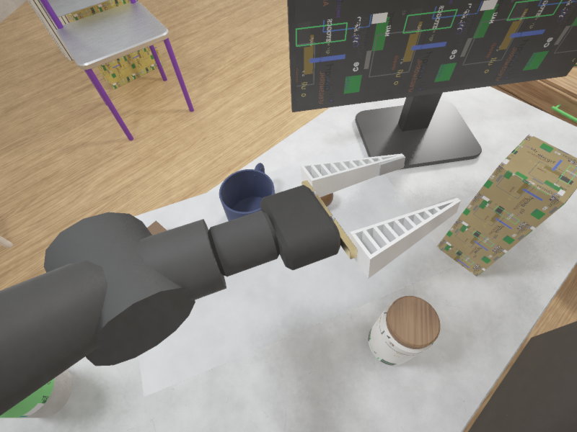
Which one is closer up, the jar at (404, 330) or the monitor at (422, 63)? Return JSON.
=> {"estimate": "jar"}
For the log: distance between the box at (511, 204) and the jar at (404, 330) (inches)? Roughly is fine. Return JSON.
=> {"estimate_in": 8}
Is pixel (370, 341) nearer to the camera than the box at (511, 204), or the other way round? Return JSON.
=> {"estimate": "box at (511, 204)"}
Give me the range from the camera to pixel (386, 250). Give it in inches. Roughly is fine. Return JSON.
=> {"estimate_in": 9}
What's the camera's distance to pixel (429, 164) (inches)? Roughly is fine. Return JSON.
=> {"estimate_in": 24}
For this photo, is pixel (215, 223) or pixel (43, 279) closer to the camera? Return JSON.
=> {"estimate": "pixel (43, 279)"}
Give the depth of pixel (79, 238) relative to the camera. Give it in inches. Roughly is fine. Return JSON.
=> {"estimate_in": 9}
